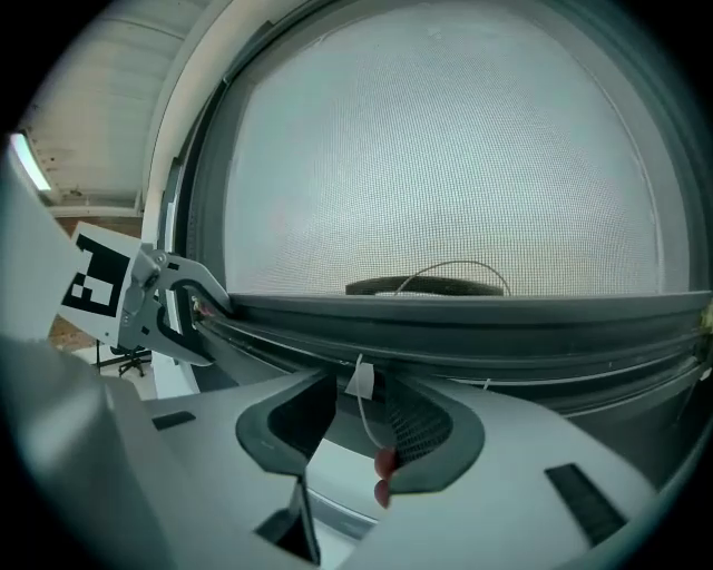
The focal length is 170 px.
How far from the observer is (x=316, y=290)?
22.2cm

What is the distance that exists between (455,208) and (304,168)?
0.212 metres

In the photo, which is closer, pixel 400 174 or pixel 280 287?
pixel 400 174

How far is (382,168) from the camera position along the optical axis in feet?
0.543

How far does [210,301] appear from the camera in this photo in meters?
0.170

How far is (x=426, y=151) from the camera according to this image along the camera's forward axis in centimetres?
14.4

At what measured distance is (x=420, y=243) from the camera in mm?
160

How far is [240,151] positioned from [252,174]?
0.448 ft

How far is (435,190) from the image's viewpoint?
147 millimetres

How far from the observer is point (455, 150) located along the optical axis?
131 millimetres

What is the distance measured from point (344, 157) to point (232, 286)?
352mm

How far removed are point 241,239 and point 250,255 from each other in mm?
53

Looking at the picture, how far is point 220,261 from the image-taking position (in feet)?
1.082

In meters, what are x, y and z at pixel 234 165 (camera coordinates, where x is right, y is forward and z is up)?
(-0.320, 0.313, 0.308)

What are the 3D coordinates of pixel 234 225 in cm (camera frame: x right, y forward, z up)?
(-28.0, 31.2, 13.6)

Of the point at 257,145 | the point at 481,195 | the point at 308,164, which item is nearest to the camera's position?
the point at 481,195

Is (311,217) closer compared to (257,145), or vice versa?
(311,217)
